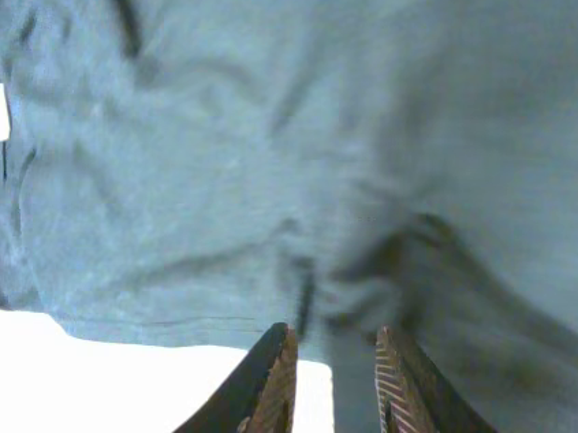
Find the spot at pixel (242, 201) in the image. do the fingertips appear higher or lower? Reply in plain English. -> In the image, the fingertips appear lower than the spot at pixel (242, 201).
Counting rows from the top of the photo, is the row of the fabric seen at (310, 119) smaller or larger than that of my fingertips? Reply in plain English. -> The row number is smaller for the fabric seen at (310, 119).
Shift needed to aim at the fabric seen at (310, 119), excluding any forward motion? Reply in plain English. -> Translate 1.2 centimetres to the left and 1.2 centimetres up.
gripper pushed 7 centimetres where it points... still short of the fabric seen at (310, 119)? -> yes
